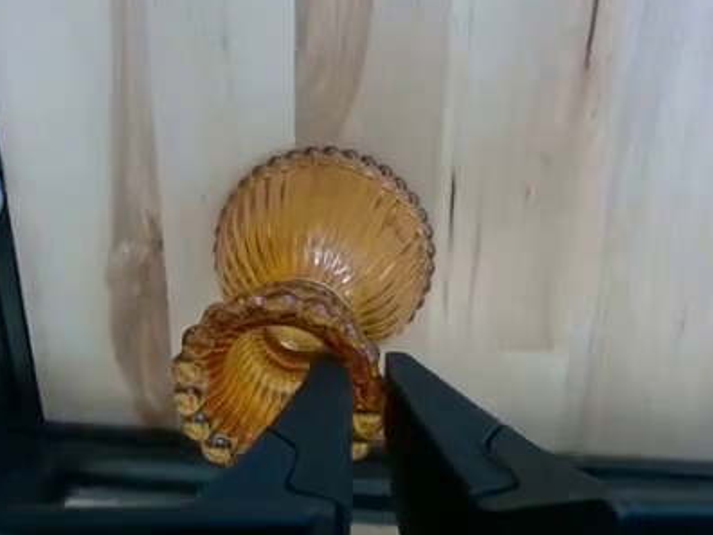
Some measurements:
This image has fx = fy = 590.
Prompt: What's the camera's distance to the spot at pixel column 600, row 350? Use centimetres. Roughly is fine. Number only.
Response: 19

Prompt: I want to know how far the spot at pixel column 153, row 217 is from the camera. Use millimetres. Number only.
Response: 188

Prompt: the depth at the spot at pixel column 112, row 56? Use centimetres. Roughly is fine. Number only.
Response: 17

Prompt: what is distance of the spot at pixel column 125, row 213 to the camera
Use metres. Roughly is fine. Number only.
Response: 0.19

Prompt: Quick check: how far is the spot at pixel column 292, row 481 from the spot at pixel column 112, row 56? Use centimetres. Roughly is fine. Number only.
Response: 16

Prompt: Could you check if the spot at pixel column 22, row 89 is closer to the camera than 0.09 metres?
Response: no

